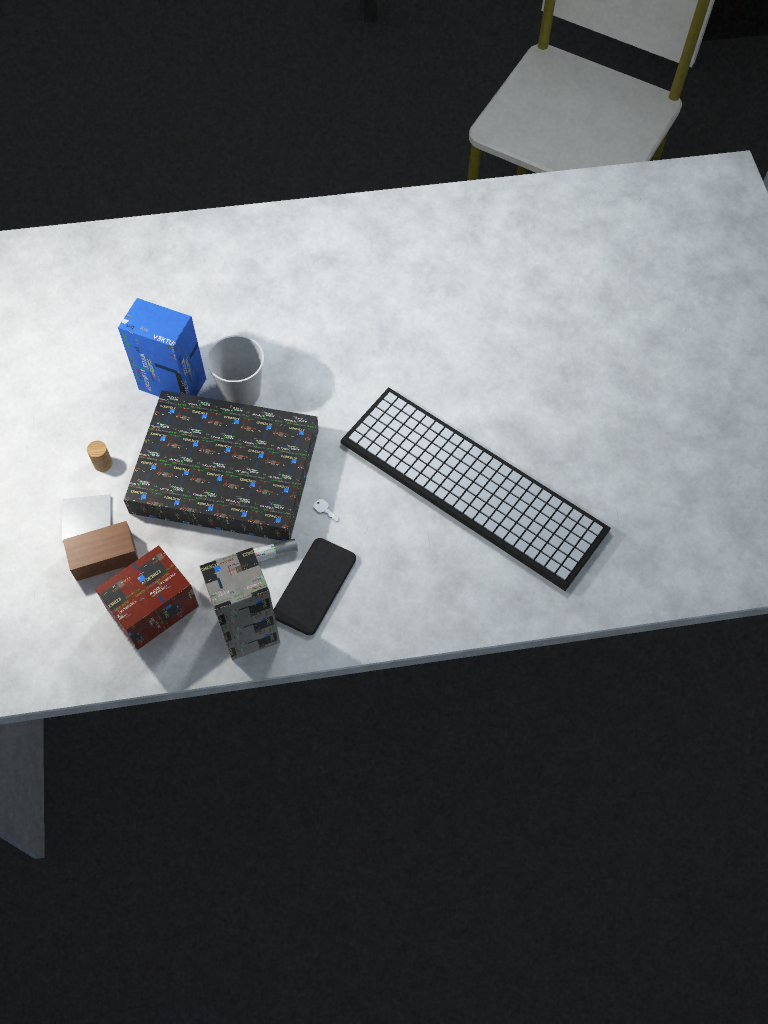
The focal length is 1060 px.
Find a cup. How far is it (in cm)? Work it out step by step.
Location: (235, 366)
Edges: (230, 401), (237, 335)
Apparent size = sqrt((237 - 230)**2 + (401 - 335)**2) = 66 px
Physical size ~ 10.8 cm
Distance = focal length * physical size / apparent size = 1060 * 10.8 / 66 = 173.5 cm
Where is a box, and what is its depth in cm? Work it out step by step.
Location: (241, 602)
Edges: (215, 613), (269, 594)
Apparent size = sqrt((269 - 215)**2 + (613 - 594)**2) = 57 px
Physical size ~ 7.5 cm
Distance = focal length * physical size / apparent size = 1060 * 7.5 / 57 = 139.5 cm
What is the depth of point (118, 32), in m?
3.54
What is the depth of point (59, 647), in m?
1.57
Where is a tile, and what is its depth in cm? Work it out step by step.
Location: (85, 514)
Edges: (62, 520), (110, 515)
Apparent size = sqrt((110 - 62)**2 + (520 - 515)**2) = 48 px
Physical size ~ 7.4 cm
Distance = focal length * physical size / apparent size = 1060 * 7.4 / 48 = 163.4 cm
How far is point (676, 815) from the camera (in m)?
2.38
